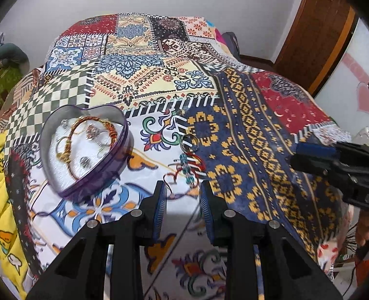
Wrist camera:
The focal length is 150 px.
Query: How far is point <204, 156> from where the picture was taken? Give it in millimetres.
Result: 160 millimetres.
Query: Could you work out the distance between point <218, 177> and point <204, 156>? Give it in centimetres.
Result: 2.9 centimetres.
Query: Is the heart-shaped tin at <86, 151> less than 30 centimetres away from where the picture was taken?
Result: Yes.
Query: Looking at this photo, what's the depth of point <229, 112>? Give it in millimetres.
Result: 184 millimetres.
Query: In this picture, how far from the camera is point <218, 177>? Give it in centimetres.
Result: 14.4 centimetres.
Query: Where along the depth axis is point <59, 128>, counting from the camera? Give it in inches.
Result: 4.6 inches.
